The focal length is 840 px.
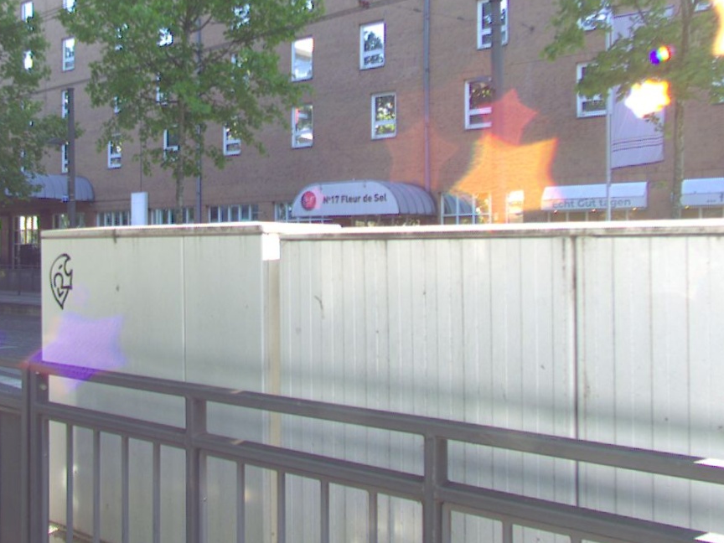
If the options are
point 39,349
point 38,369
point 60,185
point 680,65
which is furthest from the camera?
point 60,185

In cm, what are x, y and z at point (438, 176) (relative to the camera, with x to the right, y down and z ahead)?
(267, -339, 3178)

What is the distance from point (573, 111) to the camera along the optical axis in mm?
29274

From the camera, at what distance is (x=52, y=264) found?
2919 millimetres

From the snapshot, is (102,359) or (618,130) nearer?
(102,359)

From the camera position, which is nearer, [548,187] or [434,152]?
[548,187]

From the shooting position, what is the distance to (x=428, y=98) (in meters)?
31.8

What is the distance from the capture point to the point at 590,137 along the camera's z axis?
2897cm

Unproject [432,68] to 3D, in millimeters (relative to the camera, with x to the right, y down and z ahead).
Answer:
(2501, -7322, 31860)

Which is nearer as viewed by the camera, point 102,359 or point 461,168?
point 102,359

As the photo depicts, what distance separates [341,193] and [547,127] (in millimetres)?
7171

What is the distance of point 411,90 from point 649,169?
874cm

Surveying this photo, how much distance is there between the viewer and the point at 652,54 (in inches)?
532

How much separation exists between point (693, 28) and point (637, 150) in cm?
857

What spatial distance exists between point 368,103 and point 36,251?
102 ft

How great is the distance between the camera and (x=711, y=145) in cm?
2713

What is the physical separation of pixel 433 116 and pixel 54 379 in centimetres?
2337

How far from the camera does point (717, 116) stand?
2708 cm

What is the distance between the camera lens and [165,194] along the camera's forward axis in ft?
129

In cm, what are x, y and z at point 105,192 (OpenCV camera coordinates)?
(-1317, -394, 4150)

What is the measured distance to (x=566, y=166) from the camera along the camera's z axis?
29375 millimetres

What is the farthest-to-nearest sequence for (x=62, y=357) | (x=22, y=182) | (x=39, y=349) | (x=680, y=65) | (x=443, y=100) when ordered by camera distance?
1. (x=443, y=100)
2. (x=22, y=182)
3. (x=680, y=65)
4. (x=39, y=349)
5. (x=62, y=357)

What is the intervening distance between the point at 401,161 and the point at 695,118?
979 cm
